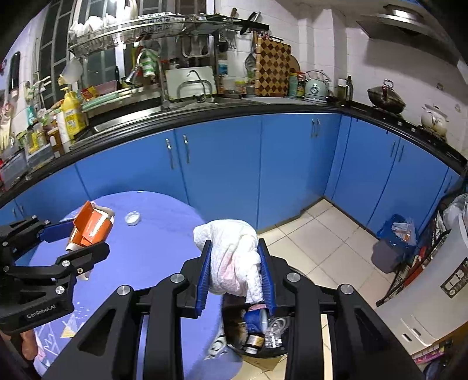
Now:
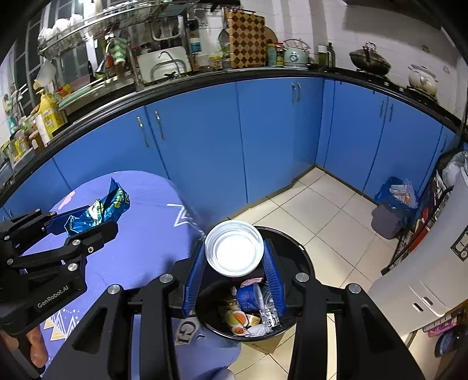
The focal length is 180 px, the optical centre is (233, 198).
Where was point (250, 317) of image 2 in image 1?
[255, 338]
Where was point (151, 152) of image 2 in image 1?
[175, 174]
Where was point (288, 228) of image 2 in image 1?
[293, 257]
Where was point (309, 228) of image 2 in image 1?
[312, 258]
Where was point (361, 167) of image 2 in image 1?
[368, 203]
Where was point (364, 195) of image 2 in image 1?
[367, 229]
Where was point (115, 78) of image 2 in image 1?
[141, 89]
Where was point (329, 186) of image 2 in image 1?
[335, 219]
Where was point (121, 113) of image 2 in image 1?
[150, 132]
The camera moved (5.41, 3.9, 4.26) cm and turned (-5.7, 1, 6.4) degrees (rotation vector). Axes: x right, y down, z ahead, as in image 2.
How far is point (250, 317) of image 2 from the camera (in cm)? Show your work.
Match in image 1: (255, 338)
Lens distortion: too large to triangulate
Estimated depth ≈ 38.4 cm
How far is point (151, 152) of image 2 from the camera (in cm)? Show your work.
Match in image 1: (175, 174)
Lens distortion: too large to triangulate
Estimated depth ≈ 57.6 cm
